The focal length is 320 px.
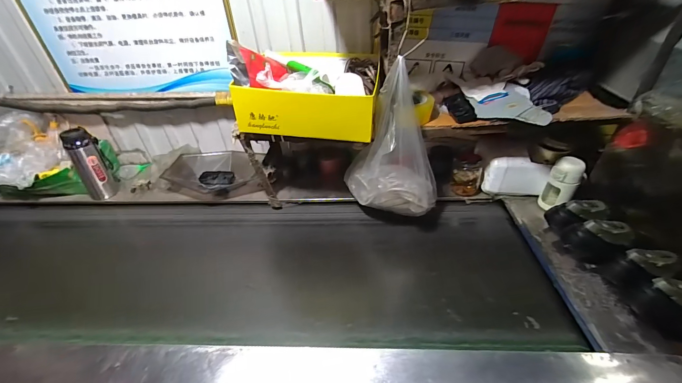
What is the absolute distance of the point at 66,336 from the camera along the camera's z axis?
2.198 ft

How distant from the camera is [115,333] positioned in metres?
0.69

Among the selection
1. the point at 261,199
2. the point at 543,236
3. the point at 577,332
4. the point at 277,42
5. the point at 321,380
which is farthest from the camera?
the point at 261,199

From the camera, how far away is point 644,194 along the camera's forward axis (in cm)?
77.9

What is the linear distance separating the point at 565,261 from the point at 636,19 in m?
0.58

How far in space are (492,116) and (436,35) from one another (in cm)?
31.6

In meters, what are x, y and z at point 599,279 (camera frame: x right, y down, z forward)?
(0.592, 0.202, 0.732)

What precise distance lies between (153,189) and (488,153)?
1120mm

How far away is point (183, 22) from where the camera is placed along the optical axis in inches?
36.32

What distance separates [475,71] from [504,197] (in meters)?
0.39

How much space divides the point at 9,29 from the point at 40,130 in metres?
0.31

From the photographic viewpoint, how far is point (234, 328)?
0.69 meters

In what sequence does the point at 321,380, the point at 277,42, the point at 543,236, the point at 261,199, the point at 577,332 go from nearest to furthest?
the point at 321,380
the point at 577,332
the point at 543,236
the point at 277,42
the point at 261,199

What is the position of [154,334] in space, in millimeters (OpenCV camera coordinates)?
(-399, 306, 683)

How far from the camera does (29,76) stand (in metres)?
1.04

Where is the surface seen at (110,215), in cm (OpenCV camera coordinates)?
(-75.9, 7.8, 105.4)

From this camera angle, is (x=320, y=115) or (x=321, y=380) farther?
(x=320, y=115)

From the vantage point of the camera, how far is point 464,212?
41.29 inches

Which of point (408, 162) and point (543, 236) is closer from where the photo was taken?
point (408, 162)

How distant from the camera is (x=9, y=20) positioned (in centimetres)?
93.5

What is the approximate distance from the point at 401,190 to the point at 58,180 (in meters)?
1.08

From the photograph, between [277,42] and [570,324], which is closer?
[570,324]

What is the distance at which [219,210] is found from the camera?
1.02 meters
